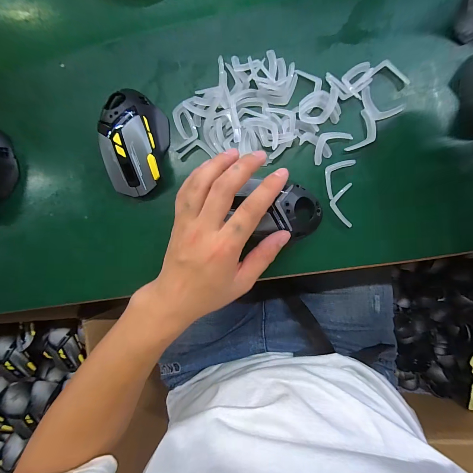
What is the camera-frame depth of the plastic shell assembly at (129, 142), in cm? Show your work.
Edges: (133, 89), (133, 197)
Actual size across the line of sight ~ 12.0 cm
Size in the image = 197 - 89 = 108 px
Focal length ~ 250 px
Depth = focal length * actual size / size in the image = 250 * 12.0 / 108 = 27.8 cm
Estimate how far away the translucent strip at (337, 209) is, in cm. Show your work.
Edges: (350, 182), (350, 228)
Actual size across the line of sight ~ 5.0 cm
Size in the image = 228 - 182 = 46 px
Depth = focal length * actual size / size in the image = 250 * 5.0 / 46 = 27.2 cm
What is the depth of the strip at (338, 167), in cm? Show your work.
Edges: (354, 159), (328, 198)
Actual size across the line of sight ~ 5.1 cm
Size in the image = sqrt((354 - 328)**2 + (198 - 159)**2) = 47 px
Depth = focal length * actual size / size in the image = 250 * 5.1 / 47 = 27.1 cm
